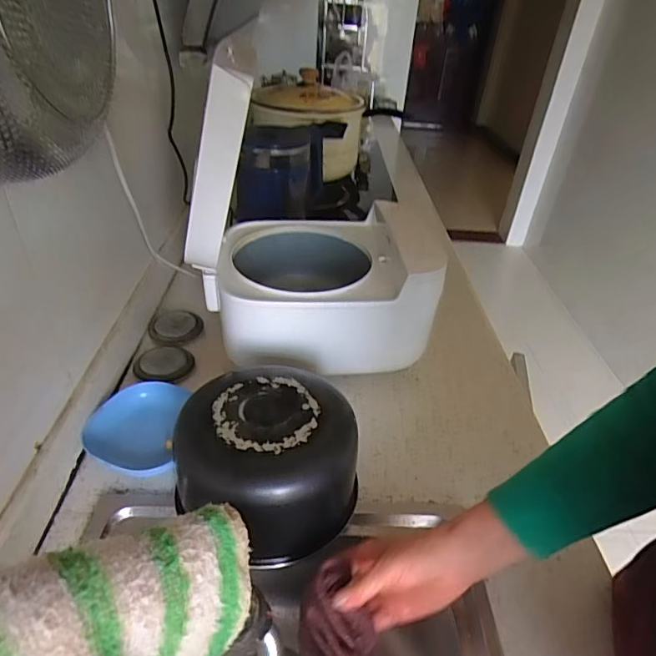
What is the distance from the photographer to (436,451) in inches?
23.62

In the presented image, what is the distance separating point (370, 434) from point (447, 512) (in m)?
0.14

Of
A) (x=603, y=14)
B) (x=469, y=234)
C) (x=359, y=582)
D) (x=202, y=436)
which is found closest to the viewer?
(x=359, y=582)

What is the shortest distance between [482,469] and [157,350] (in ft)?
1.54

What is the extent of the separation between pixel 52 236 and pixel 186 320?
21.9 cm

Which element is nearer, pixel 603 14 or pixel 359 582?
pixel 359 582

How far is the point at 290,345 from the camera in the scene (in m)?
0.63

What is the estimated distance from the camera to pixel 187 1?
2.696ft

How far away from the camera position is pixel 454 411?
66.1 cm

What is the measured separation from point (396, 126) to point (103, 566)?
2296 millimetres

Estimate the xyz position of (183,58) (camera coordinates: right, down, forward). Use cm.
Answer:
(-25.7, -47.9, 85.0)

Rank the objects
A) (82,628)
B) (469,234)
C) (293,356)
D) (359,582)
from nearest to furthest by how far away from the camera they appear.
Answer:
(82,628) < (359,582) < (293,356) < (469,234)

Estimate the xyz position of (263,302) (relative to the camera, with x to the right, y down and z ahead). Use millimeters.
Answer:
(-78, -31, 575)

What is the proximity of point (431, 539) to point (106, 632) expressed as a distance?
1.084 feet

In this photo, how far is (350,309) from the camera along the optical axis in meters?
0.59

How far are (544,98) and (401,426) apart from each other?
205.8cm

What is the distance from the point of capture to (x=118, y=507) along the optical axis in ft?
1.66

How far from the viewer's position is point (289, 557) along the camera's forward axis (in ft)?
1.51

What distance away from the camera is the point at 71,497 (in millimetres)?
517

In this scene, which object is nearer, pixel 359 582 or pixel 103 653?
pixel 103 653

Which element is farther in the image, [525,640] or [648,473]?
[525,640]

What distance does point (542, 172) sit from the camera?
8.020 feet

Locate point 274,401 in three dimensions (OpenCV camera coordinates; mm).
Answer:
(-56, 75, 495)
